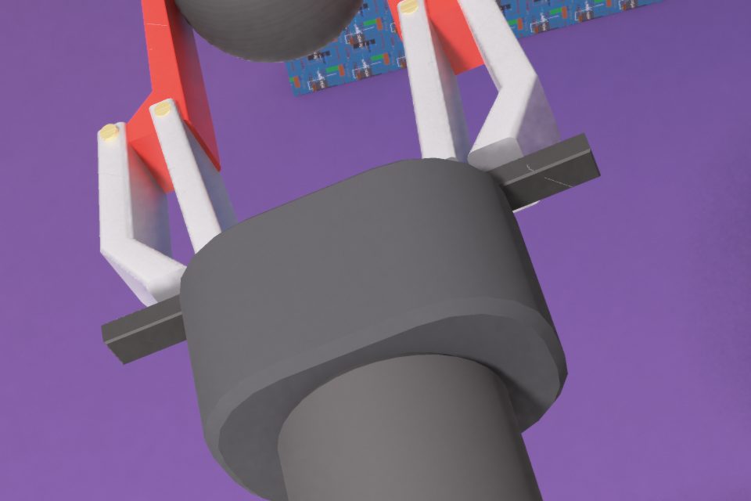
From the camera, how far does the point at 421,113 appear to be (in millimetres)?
383

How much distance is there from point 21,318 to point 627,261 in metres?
0.687

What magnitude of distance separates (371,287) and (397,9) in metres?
0.097

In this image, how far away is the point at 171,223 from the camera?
194.5 centimetres

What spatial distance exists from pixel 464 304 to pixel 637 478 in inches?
52.14

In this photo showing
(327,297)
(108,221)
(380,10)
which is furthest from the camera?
(380,10)

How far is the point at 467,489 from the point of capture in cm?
31.6

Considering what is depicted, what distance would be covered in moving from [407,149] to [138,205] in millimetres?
1567

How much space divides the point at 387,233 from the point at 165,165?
0.097 meters

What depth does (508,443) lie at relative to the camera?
0.332m

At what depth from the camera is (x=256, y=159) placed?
1.994m

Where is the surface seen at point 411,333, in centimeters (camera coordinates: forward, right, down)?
(33.5, 0.7, 1.7)

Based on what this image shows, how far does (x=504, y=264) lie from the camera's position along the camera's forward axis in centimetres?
34.5

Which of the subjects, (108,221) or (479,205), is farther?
(108,221)

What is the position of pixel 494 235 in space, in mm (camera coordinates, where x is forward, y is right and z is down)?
(350, 25, -3)

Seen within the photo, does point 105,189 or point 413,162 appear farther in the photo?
point 105,189

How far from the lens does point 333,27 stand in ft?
1.453

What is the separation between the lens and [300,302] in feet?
1.127

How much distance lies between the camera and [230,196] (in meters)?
1.960

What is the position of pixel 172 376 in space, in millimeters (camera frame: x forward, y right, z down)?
(1793, -221, 137)

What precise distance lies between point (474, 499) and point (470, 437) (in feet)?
0.048

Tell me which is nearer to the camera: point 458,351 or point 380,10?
point 458,351

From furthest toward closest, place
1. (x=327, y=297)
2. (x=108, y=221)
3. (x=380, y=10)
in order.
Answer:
(x=380, y=10) > (x=108, y=221) > (x=327, y=297)
